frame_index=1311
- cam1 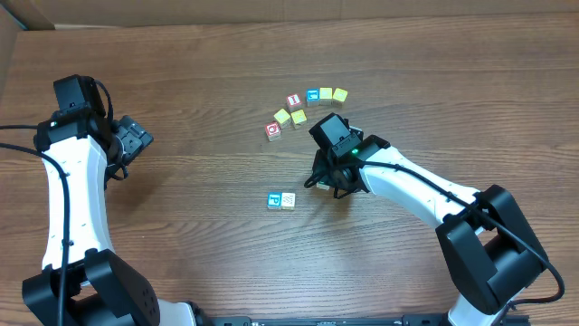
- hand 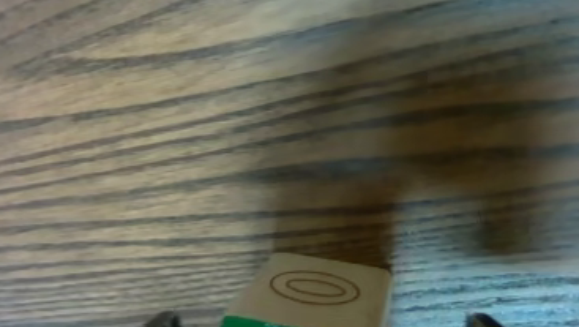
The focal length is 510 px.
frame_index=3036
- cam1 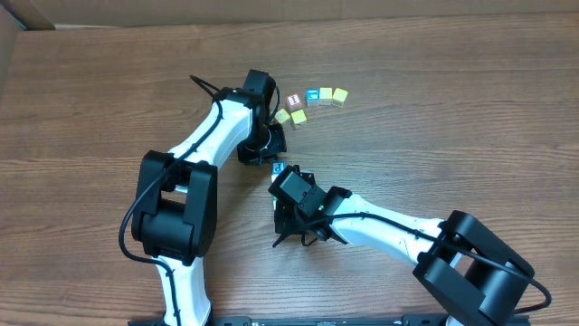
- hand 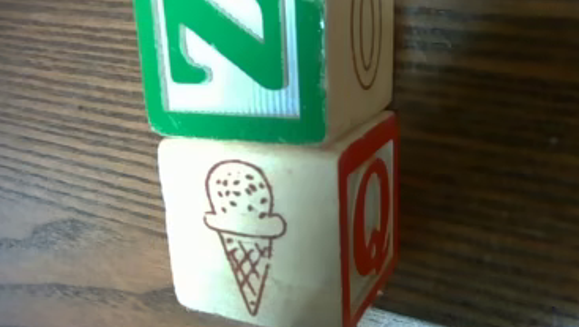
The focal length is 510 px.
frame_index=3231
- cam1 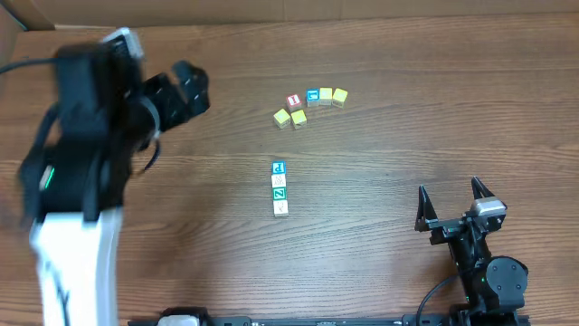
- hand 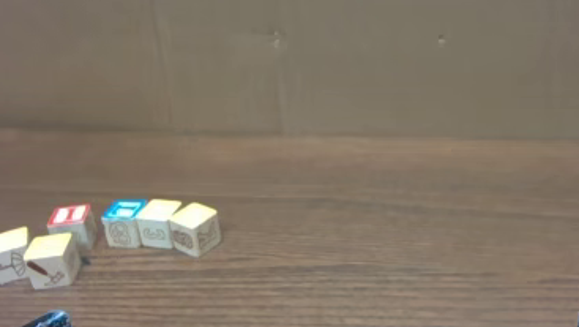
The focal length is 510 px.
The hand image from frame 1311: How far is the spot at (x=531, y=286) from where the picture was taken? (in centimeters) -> 11.1 centimeters
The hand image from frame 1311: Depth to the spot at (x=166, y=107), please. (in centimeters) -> 12.8 centimeters
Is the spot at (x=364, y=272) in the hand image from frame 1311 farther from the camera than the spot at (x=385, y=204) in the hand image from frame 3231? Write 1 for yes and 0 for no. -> 0
